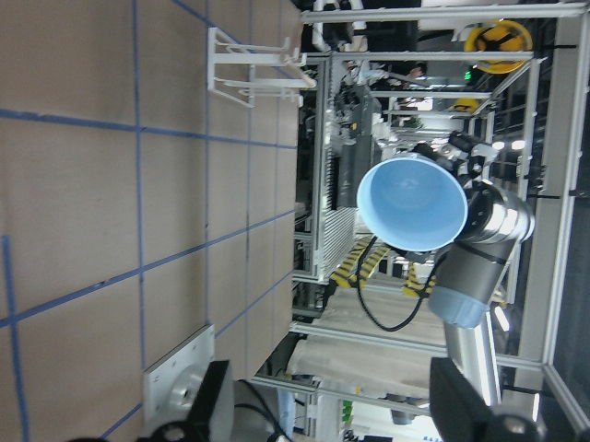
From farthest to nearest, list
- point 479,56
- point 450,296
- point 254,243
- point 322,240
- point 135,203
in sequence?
point 322,240 > point 479,56 > point 254,243 > point 135,203 > point 450,296

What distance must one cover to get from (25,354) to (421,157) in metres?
0.519

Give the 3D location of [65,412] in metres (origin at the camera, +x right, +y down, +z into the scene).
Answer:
(-0.324, 0.266, 0.597)

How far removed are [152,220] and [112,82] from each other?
239 millimetres

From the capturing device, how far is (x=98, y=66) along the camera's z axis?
598mm

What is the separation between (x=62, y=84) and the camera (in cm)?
54.2

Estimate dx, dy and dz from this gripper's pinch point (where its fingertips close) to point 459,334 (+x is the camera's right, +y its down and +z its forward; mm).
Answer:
(211, 97, 430)

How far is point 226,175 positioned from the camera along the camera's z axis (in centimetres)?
103.3

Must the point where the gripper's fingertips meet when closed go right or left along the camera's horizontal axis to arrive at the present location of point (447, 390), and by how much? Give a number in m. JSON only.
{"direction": "right", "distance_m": 0.033}

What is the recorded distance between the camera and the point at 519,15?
1341mm

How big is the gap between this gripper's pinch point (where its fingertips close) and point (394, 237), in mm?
275

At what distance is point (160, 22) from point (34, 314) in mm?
506

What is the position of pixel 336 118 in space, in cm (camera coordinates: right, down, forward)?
(20.3, -55.1, 225.4)

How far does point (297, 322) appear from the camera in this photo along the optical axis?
68.06 inches

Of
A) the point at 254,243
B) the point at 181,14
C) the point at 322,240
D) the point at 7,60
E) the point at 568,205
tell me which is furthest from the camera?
the point at 322,240

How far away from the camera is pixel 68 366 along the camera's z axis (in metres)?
0.595

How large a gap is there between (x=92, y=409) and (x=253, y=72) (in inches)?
33.05

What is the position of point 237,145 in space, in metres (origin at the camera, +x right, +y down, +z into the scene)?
(-0.151, -0.196, 1.077)

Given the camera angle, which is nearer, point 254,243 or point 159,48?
point 159,48

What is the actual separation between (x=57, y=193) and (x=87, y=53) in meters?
0.194

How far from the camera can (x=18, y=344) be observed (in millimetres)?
515

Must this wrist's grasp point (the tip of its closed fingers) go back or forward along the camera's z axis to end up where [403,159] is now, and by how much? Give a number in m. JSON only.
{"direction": "forward", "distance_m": 0.250}

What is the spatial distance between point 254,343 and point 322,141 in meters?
1.119

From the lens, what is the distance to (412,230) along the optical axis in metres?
0.425

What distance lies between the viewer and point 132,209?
27.50 inches

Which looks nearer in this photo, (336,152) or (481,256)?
(481,256)
